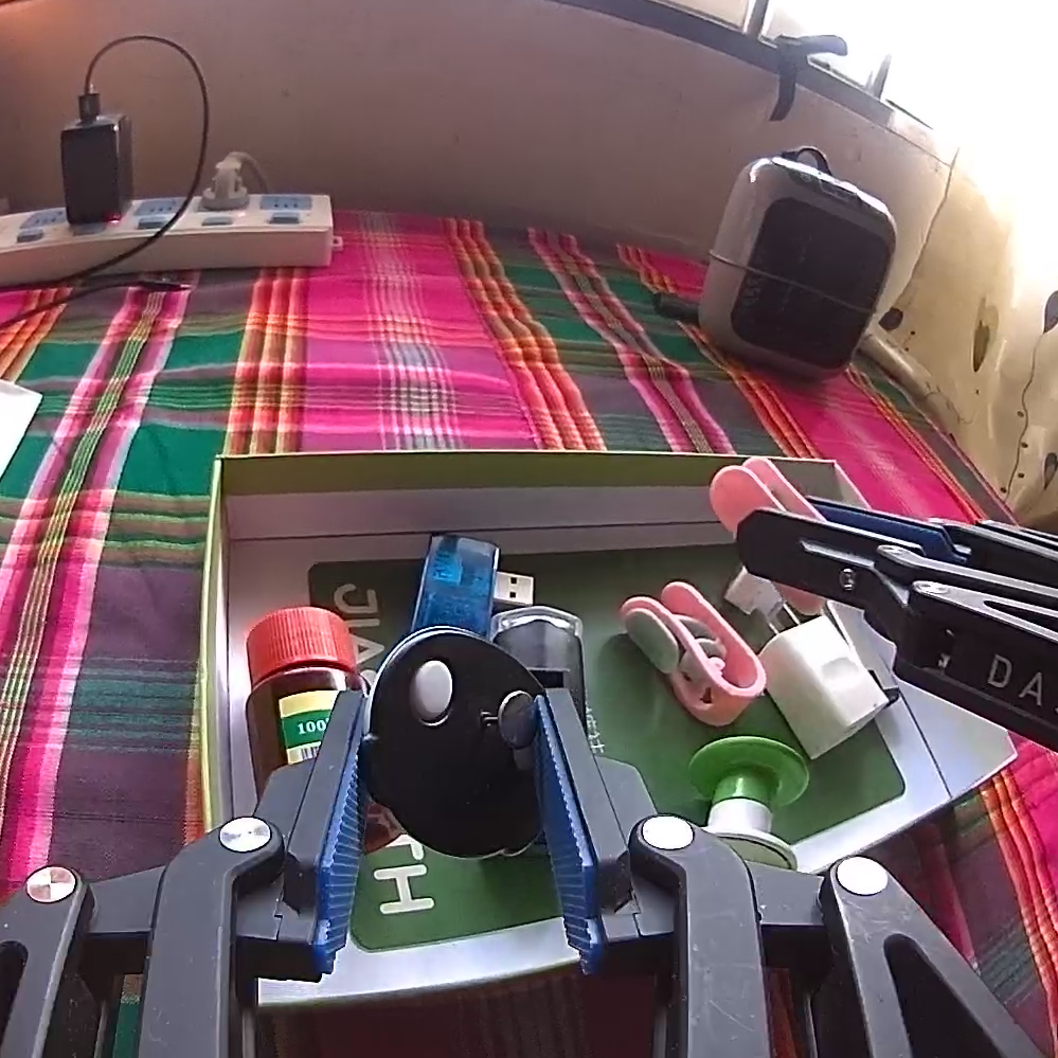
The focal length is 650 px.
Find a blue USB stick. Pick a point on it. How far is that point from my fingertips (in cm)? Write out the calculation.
Where the fingertips would meet: pixel (446, 711), depth ≈ 13.1 cm
Blue USB stick: pixel (459, 567), depth ≈ 19.1 cm
Ahead = object depth − fingertip depth = 19.1 − 13.1 = 6.0 cm
Right of the fingertips ≈ 0.4 cm
Down from the fingertips ≈ -2.7 cm
Distance = √(ahead² + right² + down²) = √(6.0² + 0.4² + (-2.7)²) = 6.6 cm
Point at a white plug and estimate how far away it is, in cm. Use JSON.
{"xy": [821, 685], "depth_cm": 17.6}
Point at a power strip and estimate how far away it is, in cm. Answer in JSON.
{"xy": [132, 228], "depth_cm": 32.7}
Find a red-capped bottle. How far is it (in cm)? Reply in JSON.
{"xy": [293, 679], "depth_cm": 14.2}
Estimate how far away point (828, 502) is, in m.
0.171
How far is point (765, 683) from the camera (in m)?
0.177
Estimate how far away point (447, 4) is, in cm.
38.0
